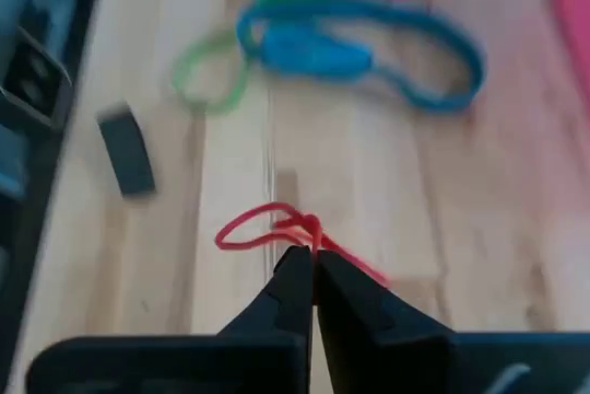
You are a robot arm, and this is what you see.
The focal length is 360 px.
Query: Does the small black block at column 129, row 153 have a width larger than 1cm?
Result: yep
